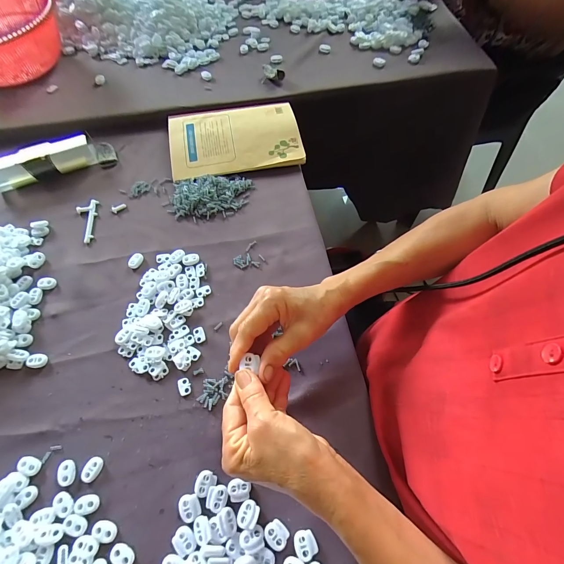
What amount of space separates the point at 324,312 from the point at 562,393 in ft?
0.556

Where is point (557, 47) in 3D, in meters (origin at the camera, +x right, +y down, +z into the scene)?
(0.583, -0.495, 0.648)

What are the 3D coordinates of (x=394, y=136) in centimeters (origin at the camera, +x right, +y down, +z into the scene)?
(22.9, -29.7, 62.7)

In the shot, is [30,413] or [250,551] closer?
[250,551]

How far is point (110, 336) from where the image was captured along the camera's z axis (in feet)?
1.225

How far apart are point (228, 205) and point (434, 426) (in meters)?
0.370

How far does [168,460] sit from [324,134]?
0.588 metres

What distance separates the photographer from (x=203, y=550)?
27.4 cm

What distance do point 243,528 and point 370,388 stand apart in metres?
0.181

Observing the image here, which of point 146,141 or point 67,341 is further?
point 146,141

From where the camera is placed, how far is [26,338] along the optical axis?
37.1cm

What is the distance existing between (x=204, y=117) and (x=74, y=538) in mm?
573

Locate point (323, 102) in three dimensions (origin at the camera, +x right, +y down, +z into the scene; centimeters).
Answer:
(7.4, -32.6, 55.6)

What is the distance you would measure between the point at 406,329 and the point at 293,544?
23.4 cm

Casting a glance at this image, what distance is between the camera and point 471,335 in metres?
0.263

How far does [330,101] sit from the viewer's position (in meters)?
0.557

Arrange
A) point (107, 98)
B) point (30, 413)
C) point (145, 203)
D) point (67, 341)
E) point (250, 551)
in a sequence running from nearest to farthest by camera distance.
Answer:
point (250, 551) < point (30, 413) < point (67, 341) < point (145, 203) < point (107, 98)

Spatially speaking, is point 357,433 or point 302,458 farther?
point 357,433

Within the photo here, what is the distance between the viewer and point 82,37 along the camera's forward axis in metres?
0.629

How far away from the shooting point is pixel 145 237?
16.91 inches

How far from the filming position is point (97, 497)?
299 mm

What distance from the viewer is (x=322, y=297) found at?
29.6 centimetres

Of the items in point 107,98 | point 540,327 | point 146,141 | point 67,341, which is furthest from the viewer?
point 107,98
